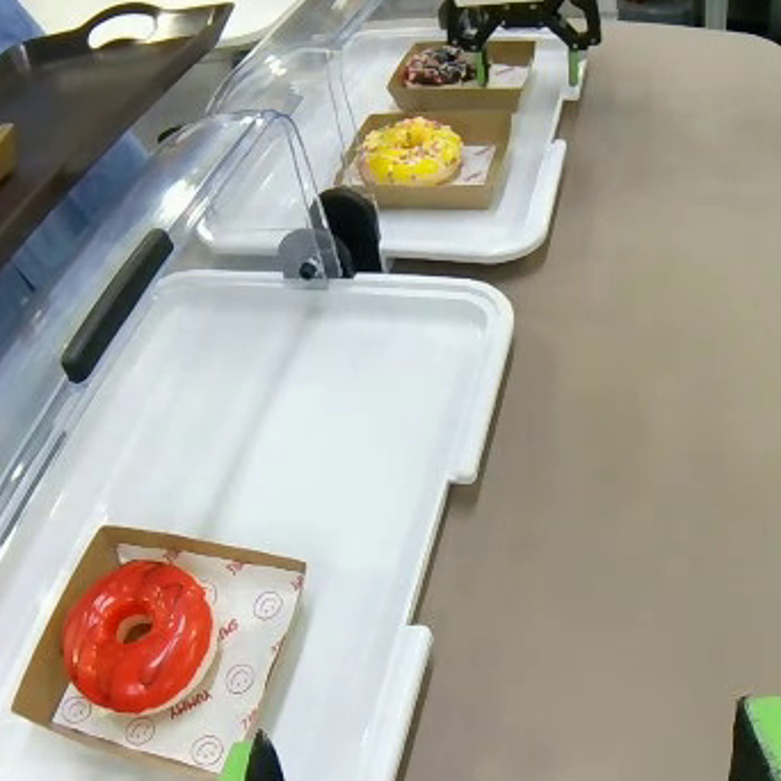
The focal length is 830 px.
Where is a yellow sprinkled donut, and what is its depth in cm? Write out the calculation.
Pixel: (416, 151)
Edges: (361, 150), (462, 150)
Apparent size = 462 − 361 = 101 px
Actual size ≈ 9.0 cm
Distance from the camera = focal length × actual size / apparent size = 830 × 9.0 / 101 = 74.0 cm
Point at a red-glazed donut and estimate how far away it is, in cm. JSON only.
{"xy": [131, 667], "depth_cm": 41.7}
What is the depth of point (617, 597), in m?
0.46
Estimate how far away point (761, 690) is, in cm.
41.3
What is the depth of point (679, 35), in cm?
88.9
